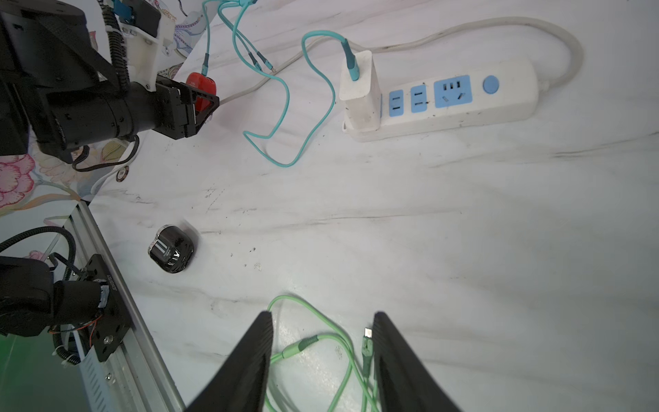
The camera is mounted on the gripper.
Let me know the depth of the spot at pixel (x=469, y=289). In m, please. 0.210 m.
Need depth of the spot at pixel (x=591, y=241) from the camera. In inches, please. It's roughly 7.4 in from the lens.
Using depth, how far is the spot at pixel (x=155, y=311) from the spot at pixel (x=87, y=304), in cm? Estimated: 12.7 cm.
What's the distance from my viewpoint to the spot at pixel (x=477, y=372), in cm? The depth is 19.1 cm.
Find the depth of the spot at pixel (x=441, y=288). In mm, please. About 219 mm from the camera.
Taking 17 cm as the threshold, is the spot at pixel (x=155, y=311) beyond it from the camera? yes
